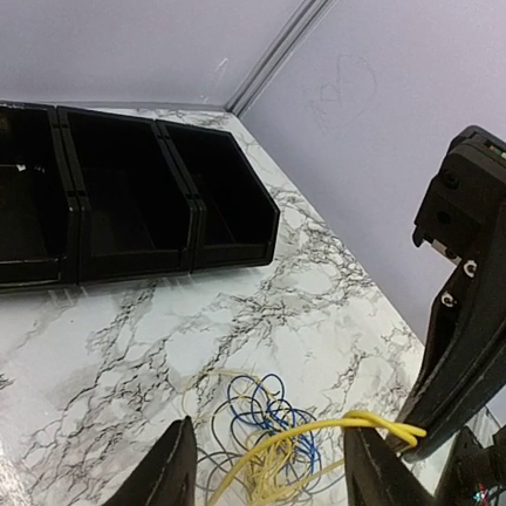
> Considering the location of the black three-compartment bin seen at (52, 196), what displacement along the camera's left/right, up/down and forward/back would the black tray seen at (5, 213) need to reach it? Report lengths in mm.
right: 58 mm, up: 15 mm and back: 3 mm
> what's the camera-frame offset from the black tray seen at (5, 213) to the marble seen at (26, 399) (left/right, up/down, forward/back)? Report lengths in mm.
right: 71 mm, down: 143 mm and back: 82 mm
